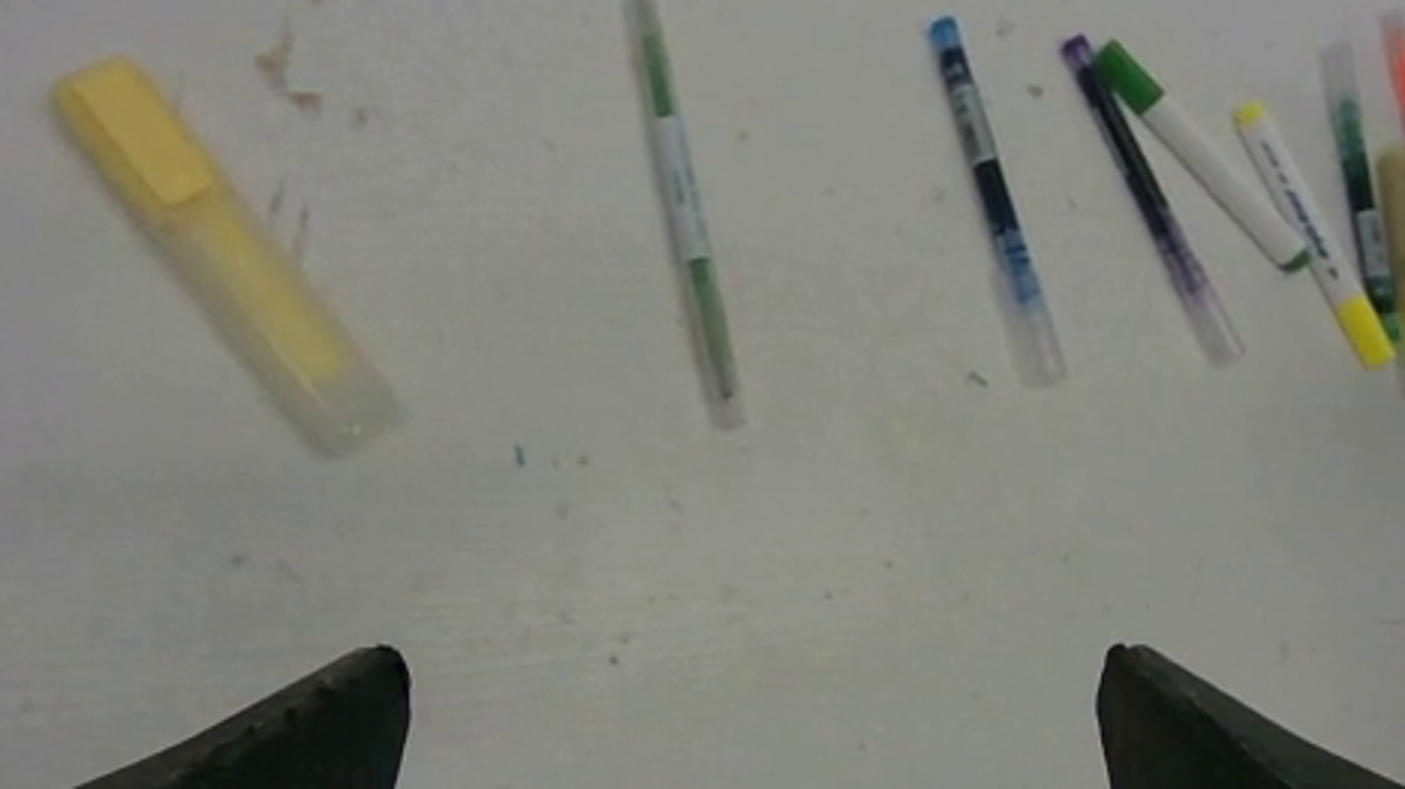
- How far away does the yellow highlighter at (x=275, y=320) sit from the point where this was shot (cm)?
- 31 cm
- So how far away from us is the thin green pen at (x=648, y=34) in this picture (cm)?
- 38 cm
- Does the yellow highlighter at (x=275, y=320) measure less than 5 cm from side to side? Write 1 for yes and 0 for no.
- 1
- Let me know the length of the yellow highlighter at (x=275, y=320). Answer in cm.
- 12 cm
